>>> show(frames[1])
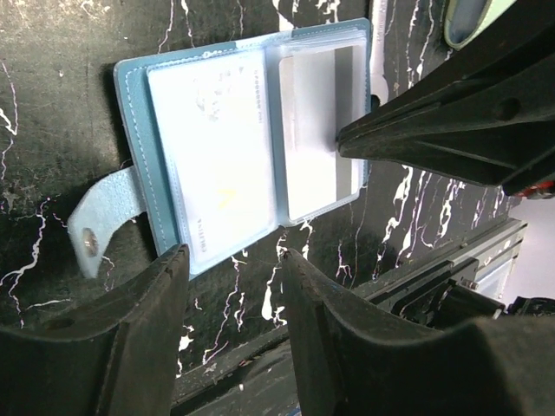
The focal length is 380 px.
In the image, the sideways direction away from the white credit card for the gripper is right.
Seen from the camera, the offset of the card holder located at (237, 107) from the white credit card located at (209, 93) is 12mm to the right, 3mm down and 12mm forward.
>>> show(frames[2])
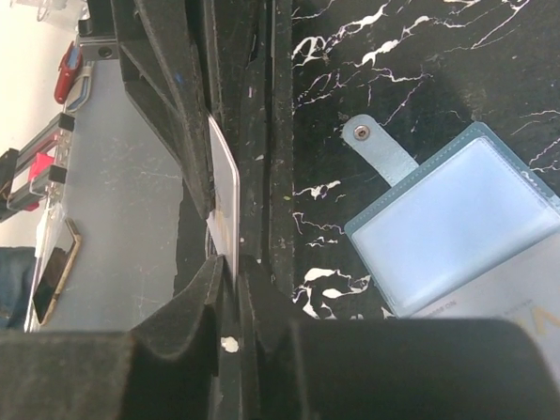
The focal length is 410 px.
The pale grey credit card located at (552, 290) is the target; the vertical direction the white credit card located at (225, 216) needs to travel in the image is down.
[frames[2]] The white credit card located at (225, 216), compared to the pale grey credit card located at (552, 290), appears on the left side in the image.
